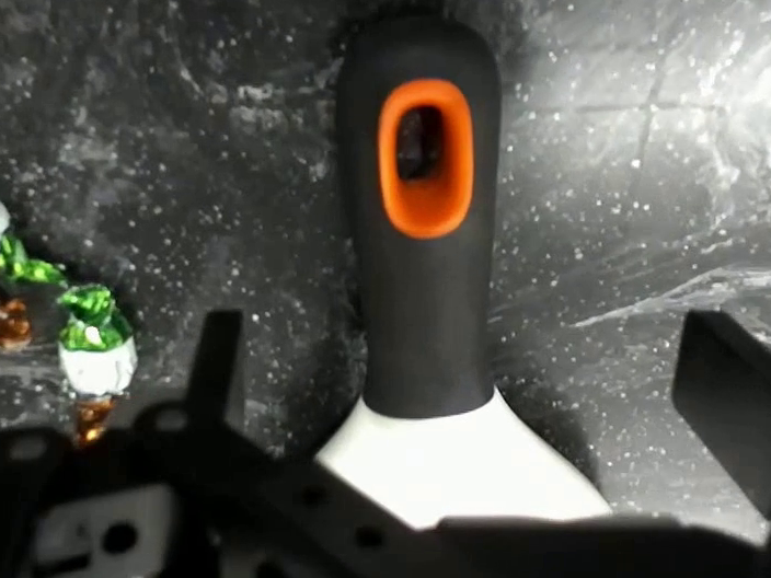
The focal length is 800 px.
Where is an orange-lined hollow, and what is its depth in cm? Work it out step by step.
Position in the image: (429, 199)
Edge pixels: (426, 79), (426, 238)
Span in the image = 238 - 79 = 159 px
Physical span ~ 3.6 cm
Distance from the camera = focal length * physical span / span in the image = 800 * 3.6 / 159 = 18.1 cm
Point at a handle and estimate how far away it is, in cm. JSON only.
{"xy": [419, 76], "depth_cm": 16.8}
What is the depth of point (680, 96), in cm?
19.9
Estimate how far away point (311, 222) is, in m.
0.216
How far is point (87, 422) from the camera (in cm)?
23.8
